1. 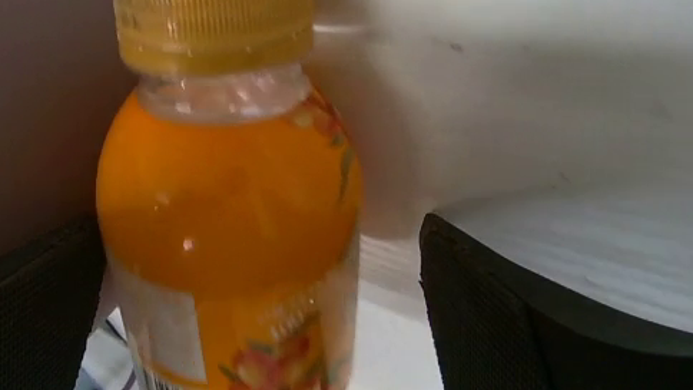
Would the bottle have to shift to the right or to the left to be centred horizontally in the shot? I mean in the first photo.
Right
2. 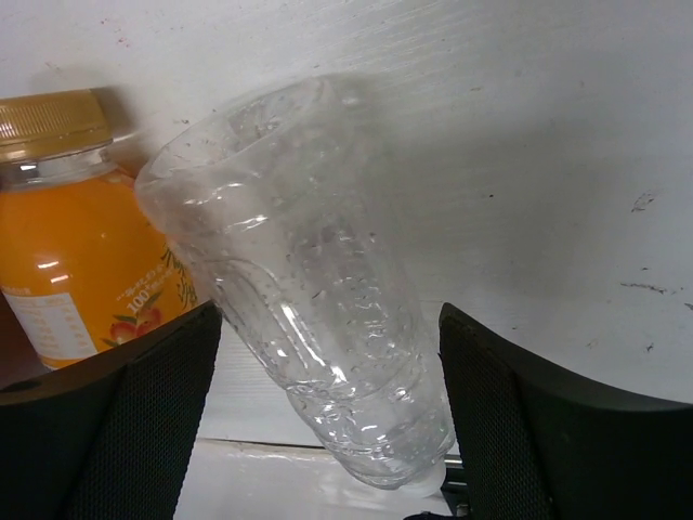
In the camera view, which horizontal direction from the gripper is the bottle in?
Left
